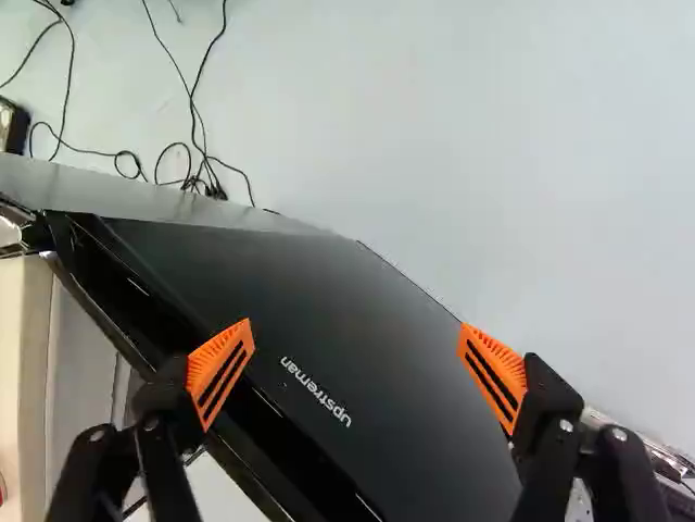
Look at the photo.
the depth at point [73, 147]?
Roughly 1.377 m
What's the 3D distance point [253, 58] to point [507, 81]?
Roughly 0.939 m
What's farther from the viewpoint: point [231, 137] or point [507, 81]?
Point [231, 137]
